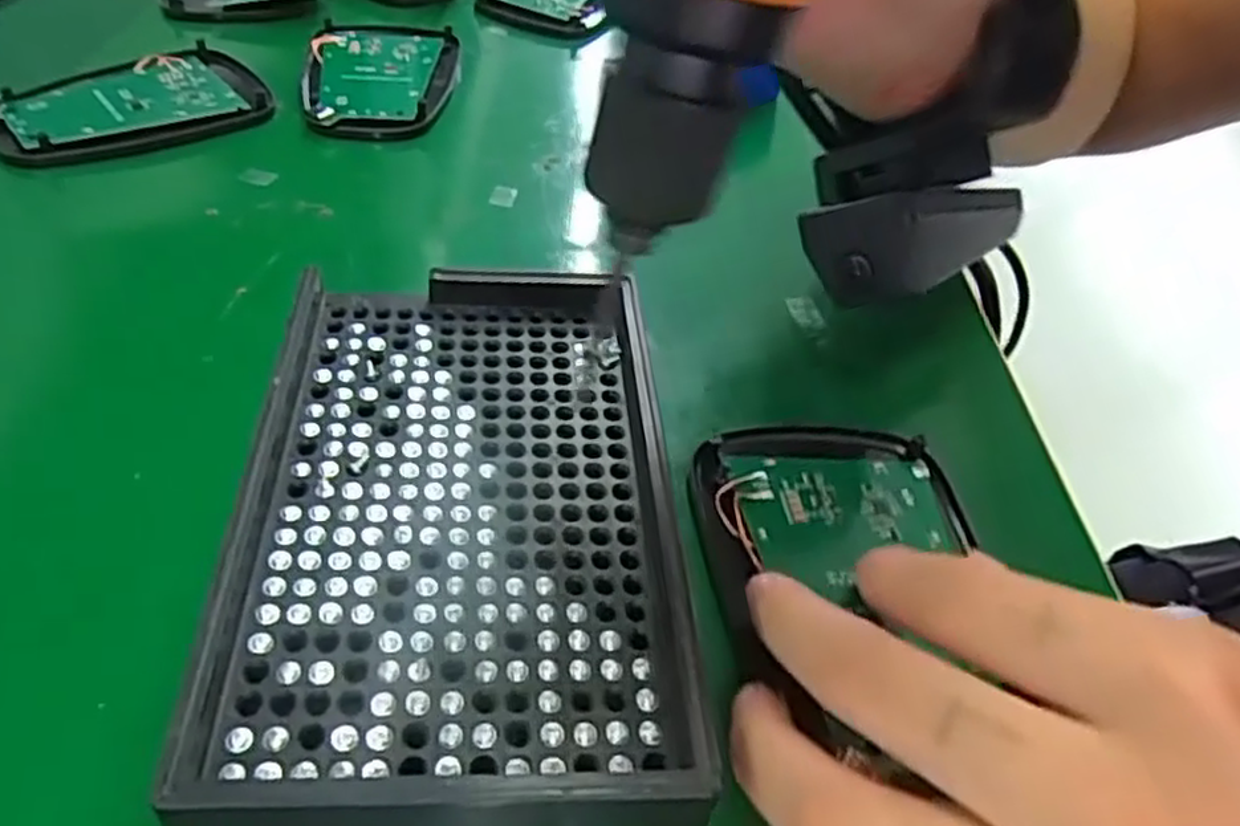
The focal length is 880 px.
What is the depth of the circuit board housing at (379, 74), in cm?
37.4
